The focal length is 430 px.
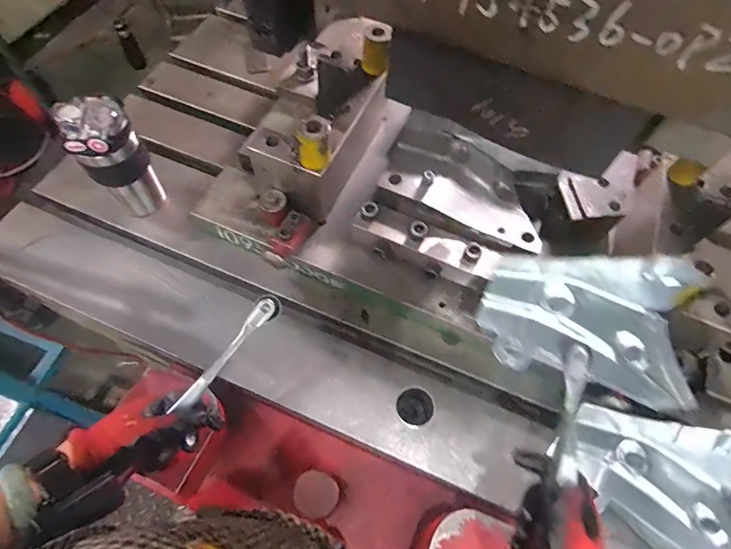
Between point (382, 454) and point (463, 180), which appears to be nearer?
point (382, 454)

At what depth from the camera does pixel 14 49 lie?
186.0cm

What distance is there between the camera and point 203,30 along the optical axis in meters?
0.817

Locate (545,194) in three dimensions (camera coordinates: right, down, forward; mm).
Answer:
(292, -130, 691)

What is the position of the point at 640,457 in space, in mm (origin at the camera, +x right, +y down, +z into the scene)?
(320, 213, 496)

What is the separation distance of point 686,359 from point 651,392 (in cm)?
15.5

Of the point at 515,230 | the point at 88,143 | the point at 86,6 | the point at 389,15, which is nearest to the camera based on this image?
the point at 389,15

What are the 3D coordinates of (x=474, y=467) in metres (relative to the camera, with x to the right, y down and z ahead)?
(0.139, 0.246, 0.544)

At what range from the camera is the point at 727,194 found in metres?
0.567

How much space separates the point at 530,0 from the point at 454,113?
0.156 metres

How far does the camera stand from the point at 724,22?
9.65 inches

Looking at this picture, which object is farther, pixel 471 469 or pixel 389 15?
pixel 471 469

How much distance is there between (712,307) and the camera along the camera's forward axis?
1.620 feet

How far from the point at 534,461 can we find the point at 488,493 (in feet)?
0.413

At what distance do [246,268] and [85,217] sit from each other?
25.5cm

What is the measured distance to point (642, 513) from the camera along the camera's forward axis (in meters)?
0.487

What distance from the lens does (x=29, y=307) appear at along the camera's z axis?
702 millimetres

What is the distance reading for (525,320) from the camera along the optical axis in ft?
1.520

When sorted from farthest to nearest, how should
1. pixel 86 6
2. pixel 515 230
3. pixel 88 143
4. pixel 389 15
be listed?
1. pixel 86 6
2. pixel 515 230
3. pixel 88 143
4. pixel 389 15

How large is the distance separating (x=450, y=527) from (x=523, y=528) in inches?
4.30

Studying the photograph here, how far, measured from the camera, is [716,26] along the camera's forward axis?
0.247 m

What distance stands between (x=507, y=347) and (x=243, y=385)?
33.1cm

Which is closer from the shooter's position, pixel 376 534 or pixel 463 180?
pixel 376 534
